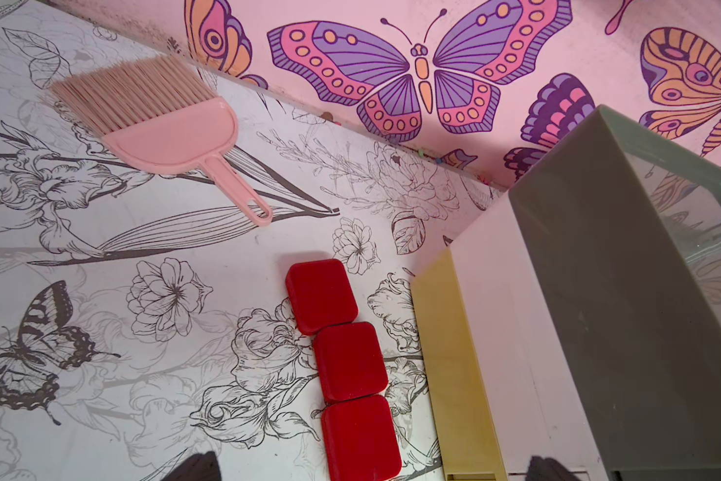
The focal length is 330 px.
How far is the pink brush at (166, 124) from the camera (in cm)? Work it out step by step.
Actual span: about 19.6 cm
Endpoints: (106, 68), (271, 221)
Span in the image = sqrt((271 - 106)^2 + (221 - 68)^2) = 225 px
Depth = focal length * actual span / span in the image = 330 * 19.6 / 225 = 28.7 cm
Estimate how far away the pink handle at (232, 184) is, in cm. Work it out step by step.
Actual span: about 8.4 cm
Endpoints: (206, 157), (269, 223)
Span in the image = sqrt((269 - 206)^2 + (223 - 157)^2) = 91 px
Depth = focal length * actual span / span in the image = 330 * 8.4 / 91 = 30.5 cm
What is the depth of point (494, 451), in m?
0.233
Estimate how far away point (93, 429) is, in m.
0.204
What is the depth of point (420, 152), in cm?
49.2
